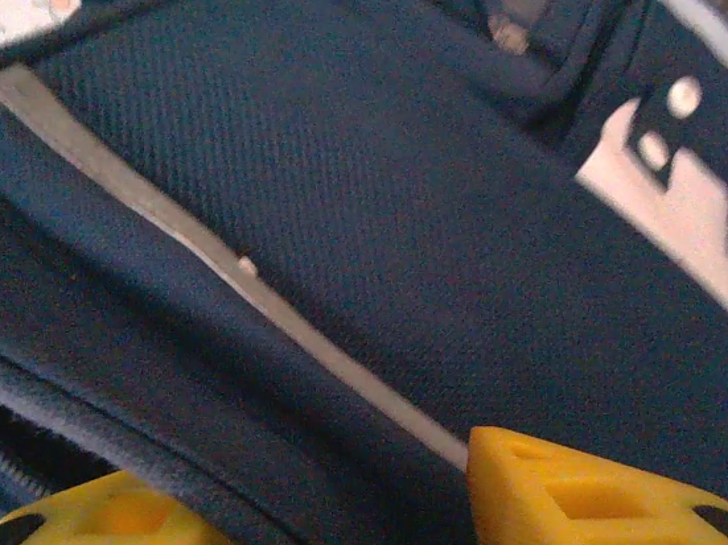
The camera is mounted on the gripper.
What distance separates point (213,342) from the camera, in centimetres? Leave out the unit.
8.8

Can you tell if point (23,404) is more than 5 cm away from the camera? Reply YES or NO.
YES

Depth of point (541,459) from the viewer, in centimetres? Leave out the unit.
7.7

whether point (122,261) is farther from the viewer than point (122,448)
Reply YES or NO.
YES

How far does point (122,261) sit from point (29,399), in centimetres? Leave out the unit.
2.8

